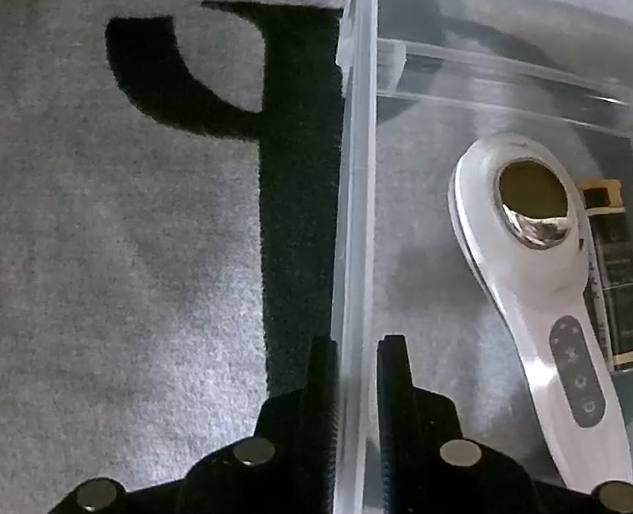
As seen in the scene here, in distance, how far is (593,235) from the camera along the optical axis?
7.07 inches

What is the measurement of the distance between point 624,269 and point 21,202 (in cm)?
23.9

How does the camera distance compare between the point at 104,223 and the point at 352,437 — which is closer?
the point at 352,437

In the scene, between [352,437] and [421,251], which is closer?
[352,437]

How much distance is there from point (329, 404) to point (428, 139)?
5.20 inches

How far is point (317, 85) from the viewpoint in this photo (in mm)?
199

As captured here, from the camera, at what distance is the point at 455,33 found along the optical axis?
0.174 m

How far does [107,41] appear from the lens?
19.1 centimetres

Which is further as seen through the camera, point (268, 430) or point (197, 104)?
point (197, 104)

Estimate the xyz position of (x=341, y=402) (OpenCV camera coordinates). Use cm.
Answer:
(0.5, 2.9, 10.1)

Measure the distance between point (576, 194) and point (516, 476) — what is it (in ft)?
0.382

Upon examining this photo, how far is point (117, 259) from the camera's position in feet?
0.578

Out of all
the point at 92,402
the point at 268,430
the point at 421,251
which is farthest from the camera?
the point at 421,251

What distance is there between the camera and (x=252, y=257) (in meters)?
0.181

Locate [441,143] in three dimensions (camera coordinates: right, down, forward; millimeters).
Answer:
(50, -45, 198)

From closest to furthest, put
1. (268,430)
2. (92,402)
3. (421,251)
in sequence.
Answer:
(268,430) < (92,402) < (421,251)

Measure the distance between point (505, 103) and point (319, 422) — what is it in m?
0.169

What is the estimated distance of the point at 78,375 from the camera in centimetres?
16.6

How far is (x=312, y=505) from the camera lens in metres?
0.077

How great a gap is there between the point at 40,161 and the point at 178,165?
0.190ft

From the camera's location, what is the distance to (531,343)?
159mm

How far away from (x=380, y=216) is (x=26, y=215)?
0.137 meters

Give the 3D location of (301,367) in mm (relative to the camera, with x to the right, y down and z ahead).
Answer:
(-5, 38, 174)
